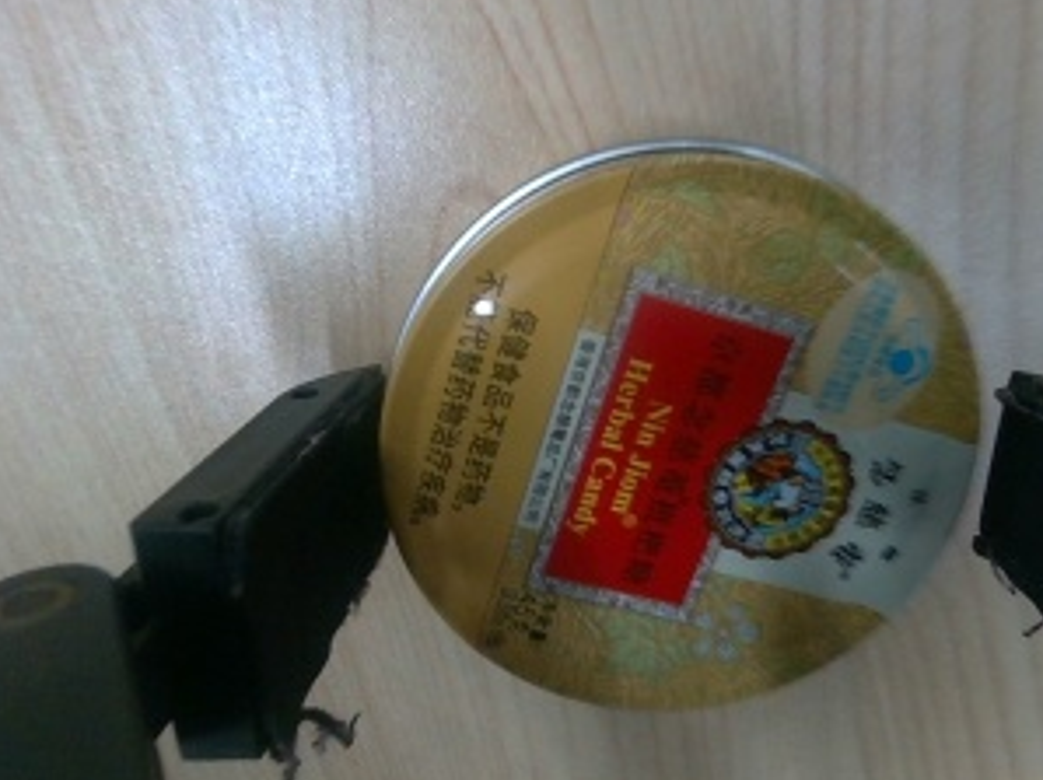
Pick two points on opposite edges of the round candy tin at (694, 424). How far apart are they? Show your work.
Physical size: about 6.8 cm
Edge pixels: (383, 424), (978, 424)
Apparent size = 978 - 383 = 595 px
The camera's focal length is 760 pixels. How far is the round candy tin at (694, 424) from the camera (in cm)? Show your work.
Depth = focal length * physical size / apparent size = 760 * 6.8 / 595 = 8.7 cm
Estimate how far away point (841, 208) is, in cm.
8.1
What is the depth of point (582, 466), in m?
0.088
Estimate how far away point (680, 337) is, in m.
0.084
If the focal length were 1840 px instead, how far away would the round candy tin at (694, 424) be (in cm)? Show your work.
Depth = focal length * physical size / apparent size = 1840 * 6.8 / 595 = 21.0 cm
